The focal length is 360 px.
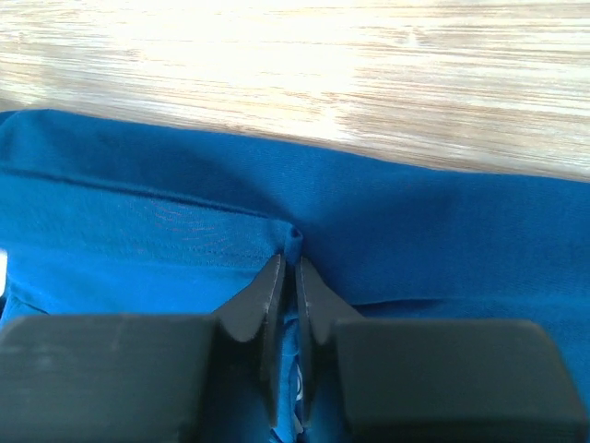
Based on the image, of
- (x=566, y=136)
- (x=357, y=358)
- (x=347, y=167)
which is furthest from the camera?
(x=347, y=167)

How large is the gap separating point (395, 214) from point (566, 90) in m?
0.057

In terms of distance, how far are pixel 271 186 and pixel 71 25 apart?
0.458ft

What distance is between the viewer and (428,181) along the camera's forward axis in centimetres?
11.6

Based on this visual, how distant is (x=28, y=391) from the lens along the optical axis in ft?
0.101

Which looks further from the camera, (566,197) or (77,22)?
(77,22)

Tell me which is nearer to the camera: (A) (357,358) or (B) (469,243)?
(A) (357,358)

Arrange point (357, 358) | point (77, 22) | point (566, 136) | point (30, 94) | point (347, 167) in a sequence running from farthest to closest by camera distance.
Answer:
point (30, 94), point (77, 22), point (347, 167), point (566, 136), point (357, 358)

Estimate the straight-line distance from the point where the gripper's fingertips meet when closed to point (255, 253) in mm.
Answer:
15

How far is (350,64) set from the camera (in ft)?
0.399

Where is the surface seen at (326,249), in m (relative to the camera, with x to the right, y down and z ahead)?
(0.012, 0.011, 0.138)

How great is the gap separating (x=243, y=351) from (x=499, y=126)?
9.6 cm

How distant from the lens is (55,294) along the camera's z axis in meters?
0.240

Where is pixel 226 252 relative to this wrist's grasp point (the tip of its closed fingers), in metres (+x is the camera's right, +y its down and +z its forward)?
(-0.028, -0.004, 0.010)

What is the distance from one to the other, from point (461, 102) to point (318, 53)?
0.051 m

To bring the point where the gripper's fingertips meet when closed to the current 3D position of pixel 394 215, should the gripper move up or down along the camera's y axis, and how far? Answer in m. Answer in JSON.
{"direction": "up", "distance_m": 0.020}

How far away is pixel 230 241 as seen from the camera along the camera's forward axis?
157 mm

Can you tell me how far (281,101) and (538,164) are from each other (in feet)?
0.288

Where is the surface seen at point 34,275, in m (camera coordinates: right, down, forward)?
(-0.180, 0.037, 0.245)

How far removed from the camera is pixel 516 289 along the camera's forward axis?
0.111m

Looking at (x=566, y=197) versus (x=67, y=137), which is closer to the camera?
(x=566, y=197)

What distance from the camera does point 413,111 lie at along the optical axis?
4.57 inches

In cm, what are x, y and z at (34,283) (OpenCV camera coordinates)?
(-18.2, 4.4, 24.8)

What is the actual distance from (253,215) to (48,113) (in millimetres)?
142

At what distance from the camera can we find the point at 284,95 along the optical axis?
0.446ft

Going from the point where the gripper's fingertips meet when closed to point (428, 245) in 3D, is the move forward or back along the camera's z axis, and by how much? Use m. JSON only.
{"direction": "back", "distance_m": 0.030}

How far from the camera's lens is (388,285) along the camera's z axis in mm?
130
